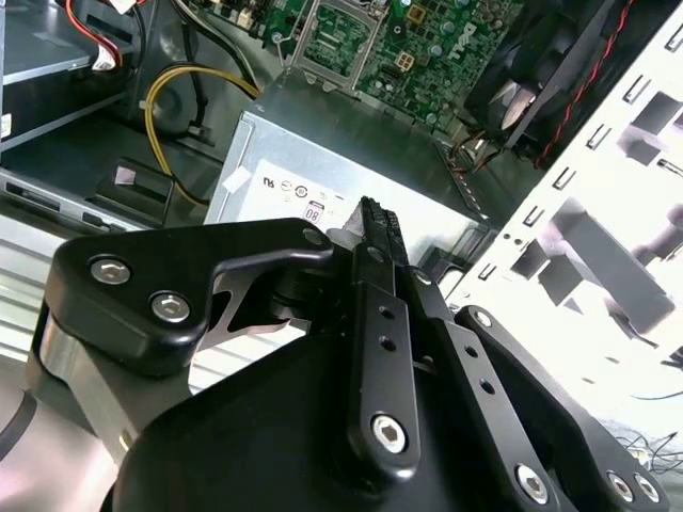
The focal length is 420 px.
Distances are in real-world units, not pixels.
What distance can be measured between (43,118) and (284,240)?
8.73 inches

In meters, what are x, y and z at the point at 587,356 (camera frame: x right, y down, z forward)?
(0.288, 0.120, 0.488)

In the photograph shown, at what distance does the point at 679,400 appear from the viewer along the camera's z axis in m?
1.767

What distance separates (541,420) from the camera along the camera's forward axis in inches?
3.61

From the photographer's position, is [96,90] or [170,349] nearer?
[170,349]

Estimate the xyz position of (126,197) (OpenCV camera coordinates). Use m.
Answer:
(-0.115, -0.030, 0.226)

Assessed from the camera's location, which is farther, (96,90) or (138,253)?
(96,90)

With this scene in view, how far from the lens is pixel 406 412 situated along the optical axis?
0.069 meters

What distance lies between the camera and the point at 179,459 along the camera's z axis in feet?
0.180

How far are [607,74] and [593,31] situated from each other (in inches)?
0.73

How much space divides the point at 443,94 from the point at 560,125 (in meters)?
0.151

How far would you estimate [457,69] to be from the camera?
1.033 feet

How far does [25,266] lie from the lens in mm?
236

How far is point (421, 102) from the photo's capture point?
1.080 feet

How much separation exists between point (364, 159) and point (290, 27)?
148 millimetres

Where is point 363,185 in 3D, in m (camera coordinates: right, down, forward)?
(0.012, -0.035, 0.216)

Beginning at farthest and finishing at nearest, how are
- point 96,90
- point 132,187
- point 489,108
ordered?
point 96,90
point 489,108
point 132,187

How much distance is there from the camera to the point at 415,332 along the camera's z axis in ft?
0.350

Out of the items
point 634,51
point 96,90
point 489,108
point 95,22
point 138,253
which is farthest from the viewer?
point 95,22

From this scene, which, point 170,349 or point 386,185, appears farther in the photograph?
point 386,185

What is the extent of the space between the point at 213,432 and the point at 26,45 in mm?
275

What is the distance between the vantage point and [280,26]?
0.996 ft

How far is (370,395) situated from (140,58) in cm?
32.7
